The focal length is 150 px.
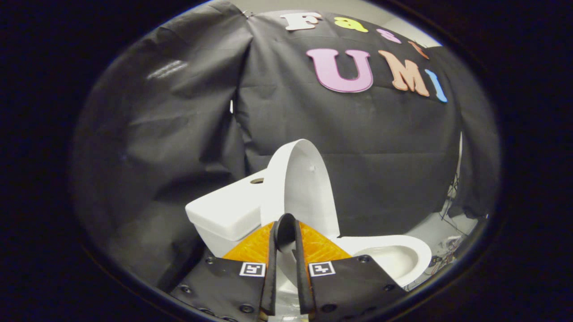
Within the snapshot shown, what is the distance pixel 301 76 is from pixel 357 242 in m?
0.776

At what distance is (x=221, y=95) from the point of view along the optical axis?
46.5 cm

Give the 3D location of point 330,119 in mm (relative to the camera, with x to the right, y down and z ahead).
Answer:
(168, -230, 576)

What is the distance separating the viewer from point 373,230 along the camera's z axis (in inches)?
26.28

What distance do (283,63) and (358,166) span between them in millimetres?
666

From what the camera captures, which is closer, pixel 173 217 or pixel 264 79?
pixel 173 217

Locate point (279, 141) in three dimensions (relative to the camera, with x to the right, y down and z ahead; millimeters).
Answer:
(-48, -128, 633)

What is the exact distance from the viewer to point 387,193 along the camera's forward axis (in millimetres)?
602

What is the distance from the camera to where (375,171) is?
23.23 inches

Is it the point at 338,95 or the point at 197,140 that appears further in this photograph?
the point at 338,95

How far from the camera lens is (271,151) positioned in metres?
0.649

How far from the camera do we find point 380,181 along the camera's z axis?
59.6 centimetres

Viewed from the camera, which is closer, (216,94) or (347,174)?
(216,94)

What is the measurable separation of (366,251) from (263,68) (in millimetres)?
929

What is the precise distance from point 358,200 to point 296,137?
45.2cm

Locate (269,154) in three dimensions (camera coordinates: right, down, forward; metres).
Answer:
(-0.095, -0.066, 0.649)

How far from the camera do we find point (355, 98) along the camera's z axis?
0.528 m

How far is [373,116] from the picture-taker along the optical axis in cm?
53.2

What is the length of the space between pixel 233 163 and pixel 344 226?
2.130 feet

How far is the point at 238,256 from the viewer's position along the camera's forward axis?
77 mm

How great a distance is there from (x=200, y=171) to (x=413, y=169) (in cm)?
91.1

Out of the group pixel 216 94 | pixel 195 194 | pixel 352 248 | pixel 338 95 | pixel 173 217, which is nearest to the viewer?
pixel 173 217

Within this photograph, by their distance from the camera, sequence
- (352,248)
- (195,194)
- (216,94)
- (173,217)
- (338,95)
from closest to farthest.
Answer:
(173,217)
(352,248)
(195,194)
(216,94)
(338,95)
